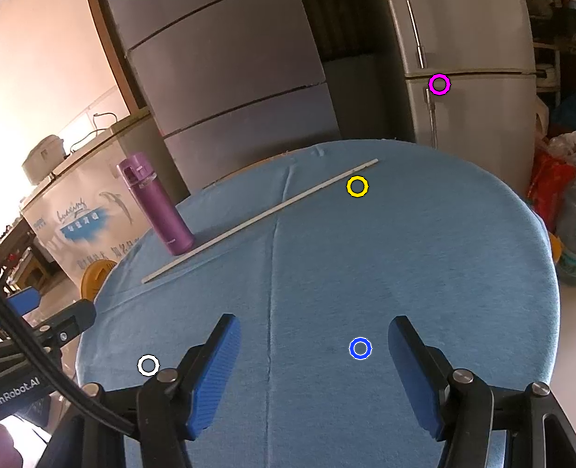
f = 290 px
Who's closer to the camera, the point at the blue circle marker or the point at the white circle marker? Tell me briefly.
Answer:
The point at the blue circle marker is nearer.
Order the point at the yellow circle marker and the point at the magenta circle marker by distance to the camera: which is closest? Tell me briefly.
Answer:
The point at the yellow circle marker is nearer the lens.
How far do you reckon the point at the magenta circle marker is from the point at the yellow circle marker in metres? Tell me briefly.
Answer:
It comes to 0.511 m.
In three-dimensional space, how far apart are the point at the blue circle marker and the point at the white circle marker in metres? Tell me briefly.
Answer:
It comes to 0.313 m.
